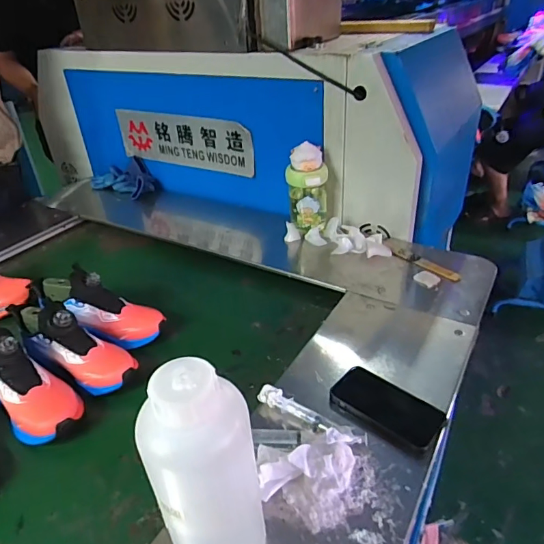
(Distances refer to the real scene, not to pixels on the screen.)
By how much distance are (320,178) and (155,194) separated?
24.00 inches

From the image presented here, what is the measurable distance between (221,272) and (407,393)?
0.565 m

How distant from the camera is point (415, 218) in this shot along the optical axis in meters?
0.992

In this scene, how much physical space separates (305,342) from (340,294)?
0.149 m

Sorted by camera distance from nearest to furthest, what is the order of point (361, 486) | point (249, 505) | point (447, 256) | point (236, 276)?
point (249, 505) → point (361, 486) → point (447, 256) → point (236, 276)

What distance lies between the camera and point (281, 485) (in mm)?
514

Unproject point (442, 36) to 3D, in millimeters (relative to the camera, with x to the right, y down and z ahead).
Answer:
(437, -604, 1136)

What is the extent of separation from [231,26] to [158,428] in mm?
901

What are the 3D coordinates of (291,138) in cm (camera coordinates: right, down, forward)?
(4.6, -31.4, 104.0)

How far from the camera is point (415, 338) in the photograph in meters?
0.726

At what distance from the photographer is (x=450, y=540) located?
1.153 m

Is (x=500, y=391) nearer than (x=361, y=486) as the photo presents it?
No

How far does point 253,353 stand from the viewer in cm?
76.7

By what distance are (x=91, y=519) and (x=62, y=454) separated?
12.2 centimetres

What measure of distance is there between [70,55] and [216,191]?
0.568 metres

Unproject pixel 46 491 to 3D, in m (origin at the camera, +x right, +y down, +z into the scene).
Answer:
(-0.292, 0.284, 0.573)

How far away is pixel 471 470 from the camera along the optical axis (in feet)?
4.199

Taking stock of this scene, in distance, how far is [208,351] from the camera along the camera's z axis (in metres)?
0.779

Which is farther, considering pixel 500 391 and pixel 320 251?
pixel 500 391

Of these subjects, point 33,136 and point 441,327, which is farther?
point 33,136

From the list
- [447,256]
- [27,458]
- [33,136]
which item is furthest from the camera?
[33,136]

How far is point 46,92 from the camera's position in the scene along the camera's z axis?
1.367 m

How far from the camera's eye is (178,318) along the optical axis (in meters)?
0.910
